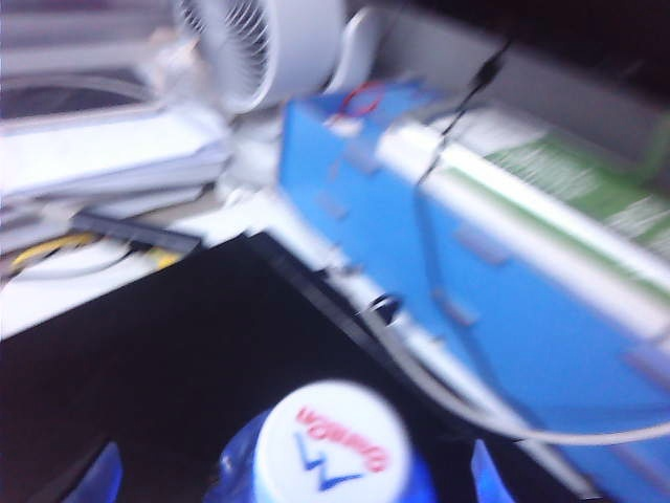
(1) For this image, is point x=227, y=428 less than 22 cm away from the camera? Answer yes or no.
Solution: no
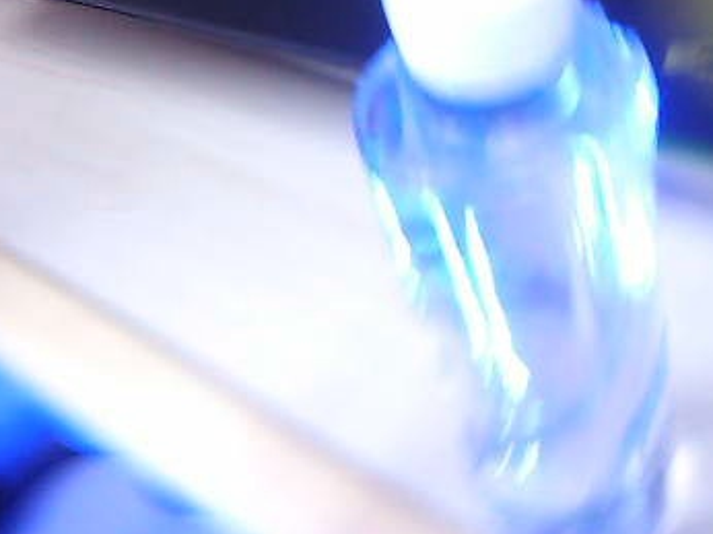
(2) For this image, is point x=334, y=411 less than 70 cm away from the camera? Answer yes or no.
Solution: yes
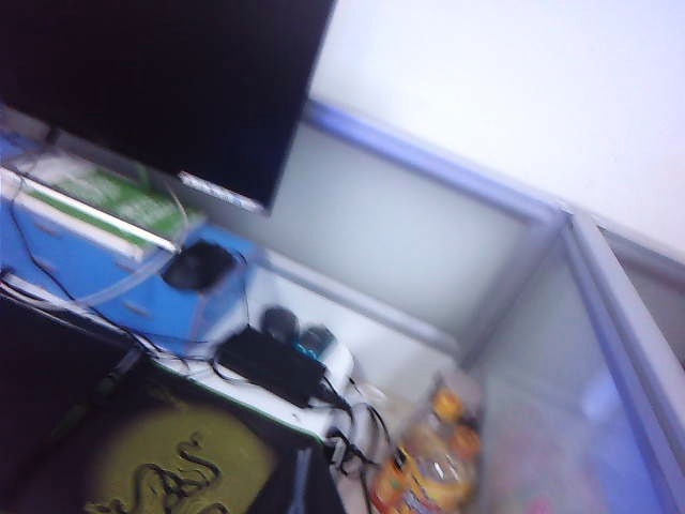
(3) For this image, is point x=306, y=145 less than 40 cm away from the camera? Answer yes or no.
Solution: no
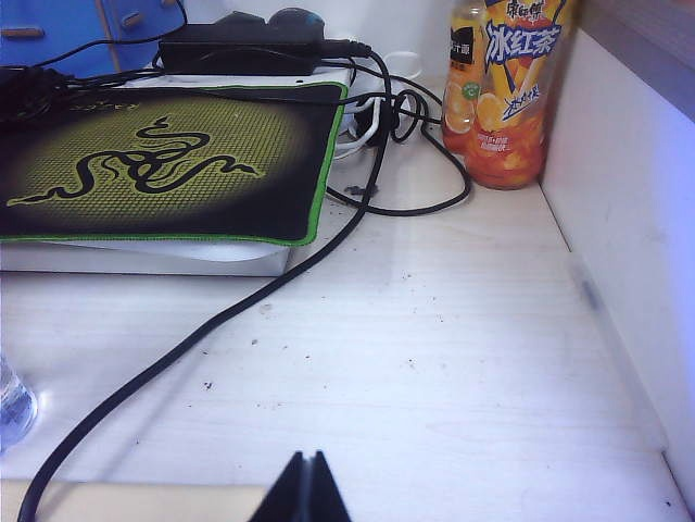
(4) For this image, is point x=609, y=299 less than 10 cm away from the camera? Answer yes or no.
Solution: no
